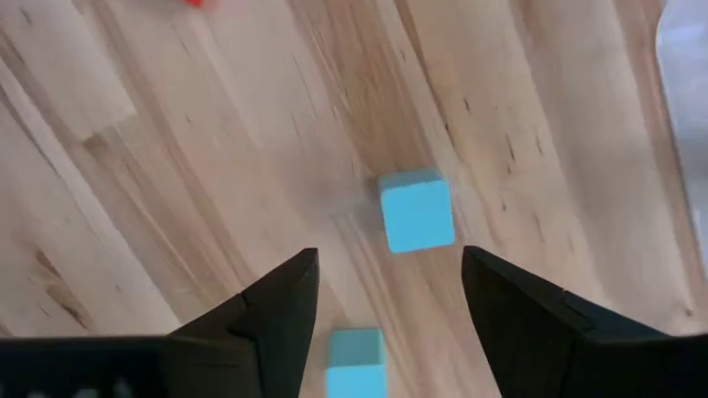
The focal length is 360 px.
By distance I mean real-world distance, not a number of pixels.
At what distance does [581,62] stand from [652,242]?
0.106 meters

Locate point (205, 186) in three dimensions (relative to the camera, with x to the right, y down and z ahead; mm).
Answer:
(-80, -8, 184)

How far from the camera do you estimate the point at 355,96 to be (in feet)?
0.572

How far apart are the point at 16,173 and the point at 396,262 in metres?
0.202

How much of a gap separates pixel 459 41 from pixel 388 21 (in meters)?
0.035

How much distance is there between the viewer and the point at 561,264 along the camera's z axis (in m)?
0.196

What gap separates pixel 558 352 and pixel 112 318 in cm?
22.8

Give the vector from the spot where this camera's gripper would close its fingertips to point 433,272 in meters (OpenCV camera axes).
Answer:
(0.029, 0.021, 0.087)

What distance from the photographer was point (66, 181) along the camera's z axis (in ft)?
0.600

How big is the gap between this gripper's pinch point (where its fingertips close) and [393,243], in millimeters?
48

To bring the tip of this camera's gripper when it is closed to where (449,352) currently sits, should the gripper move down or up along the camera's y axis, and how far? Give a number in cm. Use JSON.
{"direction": "down", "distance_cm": 7.0}

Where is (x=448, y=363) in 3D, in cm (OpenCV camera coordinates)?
(5.1, 9.5, 21.0)

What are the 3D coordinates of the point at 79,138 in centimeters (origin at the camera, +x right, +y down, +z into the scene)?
(-14.2, -3.1, 17.8)

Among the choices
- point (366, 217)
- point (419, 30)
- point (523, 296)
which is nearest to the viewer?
point (523, 296)

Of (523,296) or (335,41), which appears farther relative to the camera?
(335,41)

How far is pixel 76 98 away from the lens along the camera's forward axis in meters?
0.173

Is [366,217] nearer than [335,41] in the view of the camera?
No

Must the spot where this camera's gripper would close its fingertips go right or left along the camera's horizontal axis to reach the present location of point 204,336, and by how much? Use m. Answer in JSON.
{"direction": "left", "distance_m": 0.036}

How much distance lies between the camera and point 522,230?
0.191m

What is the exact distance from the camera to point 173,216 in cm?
18.8

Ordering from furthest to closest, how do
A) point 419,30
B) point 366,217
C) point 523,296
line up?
point 366,217, point 419,30, point 523,296

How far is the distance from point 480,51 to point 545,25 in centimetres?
3.2

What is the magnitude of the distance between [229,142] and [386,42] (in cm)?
9.1

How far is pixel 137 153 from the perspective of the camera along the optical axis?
18.0 cm

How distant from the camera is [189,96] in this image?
174mm

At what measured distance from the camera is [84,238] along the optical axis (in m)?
0.190
